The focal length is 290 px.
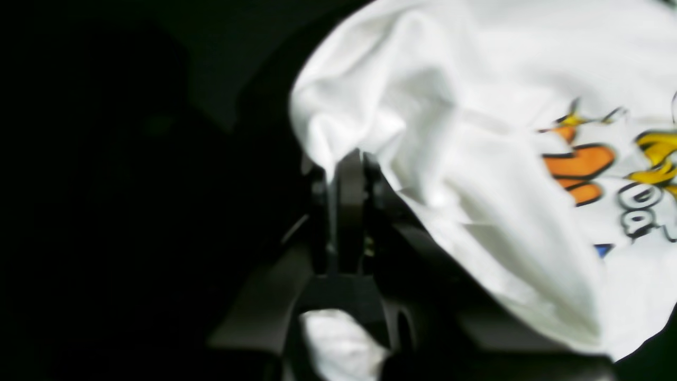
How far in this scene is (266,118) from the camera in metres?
0.157

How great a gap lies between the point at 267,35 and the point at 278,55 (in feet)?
0.039

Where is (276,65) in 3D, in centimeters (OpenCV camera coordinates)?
(-3.7, -7.0, 15.7)

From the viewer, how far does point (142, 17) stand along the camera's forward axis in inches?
5.62

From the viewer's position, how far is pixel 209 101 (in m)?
0.152

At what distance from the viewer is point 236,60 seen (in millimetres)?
153

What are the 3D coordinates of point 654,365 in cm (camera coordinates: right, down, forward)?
(24.4, 13.6, 21.9)

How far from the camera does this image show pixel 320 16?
0.159m

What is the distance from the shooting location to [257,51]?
155mm

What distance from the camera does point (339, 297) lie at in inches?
6.62

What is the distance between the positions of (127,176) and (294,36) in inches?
4.52

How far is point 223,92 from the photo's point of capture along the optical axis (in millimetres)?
153

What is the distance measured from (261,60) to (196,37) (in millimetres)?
34

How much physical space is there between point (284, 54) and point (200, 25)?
4.4cm

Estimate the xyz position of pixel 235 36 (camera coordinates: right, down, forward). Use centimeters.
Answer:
(-5.8, -8.3, 15.2)

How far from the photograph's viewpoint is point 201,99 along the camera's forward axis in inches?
5.93
